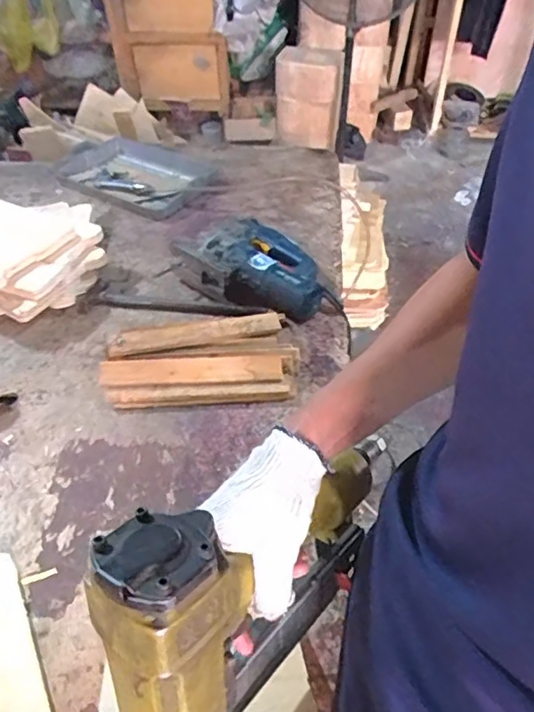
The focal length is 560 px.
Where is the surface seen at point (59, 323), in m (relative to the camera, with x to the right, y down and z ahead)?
(-0.326, -0.051, 0.878)

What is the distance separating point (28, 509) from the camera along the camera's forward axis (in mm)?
666

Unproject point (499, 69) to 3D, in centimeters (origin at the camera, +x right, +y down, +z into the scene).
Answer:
(97.3, -120.2, 234.2)

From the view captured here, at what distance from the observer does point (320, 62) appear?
212.0cm

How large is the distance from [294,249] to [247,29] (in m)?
1.61

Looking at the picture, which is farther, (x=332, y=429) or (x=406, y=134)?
(x=406, y=134)

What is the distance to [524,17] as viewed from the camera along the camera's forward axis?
2278 millimetres

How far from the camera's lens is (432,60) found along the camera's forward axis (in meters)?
2.37

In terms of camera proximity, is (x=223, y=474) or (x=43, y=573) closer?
(x=43, y=573)

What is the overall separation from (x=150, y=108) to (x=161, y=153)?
93.5 centimetres

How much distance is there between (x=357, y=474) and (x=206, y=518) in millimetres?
170

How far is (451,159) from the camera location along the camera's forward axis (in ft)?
8.20

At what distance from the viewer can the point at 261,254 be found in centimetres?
89.9

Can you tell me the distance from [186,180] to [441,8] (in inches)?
68.51

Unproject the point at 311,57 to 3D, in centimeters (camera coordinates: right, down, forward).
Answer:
(16.8, -112.8, 211.4)

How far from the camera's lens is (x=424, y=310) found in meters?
0.45

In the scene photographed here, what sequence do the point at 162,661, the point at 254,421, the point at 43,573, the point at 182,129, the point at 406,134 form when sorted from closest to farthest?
the point at 162,661 → the point at 43,573 → the point at 254,421 → the point at 182,129 → the point at 406,134

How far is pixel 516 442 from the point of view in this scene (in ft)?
0.85

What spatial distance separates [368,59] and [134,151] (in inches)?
56.36

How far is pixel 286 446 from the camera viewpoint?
0.39 m

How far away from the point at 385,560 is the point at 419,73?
8.414ft

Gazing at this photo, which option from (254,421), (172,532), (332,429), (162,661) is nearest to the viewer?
(162,661)

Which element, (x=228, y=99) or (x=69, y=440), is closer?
(x=69, y=440)
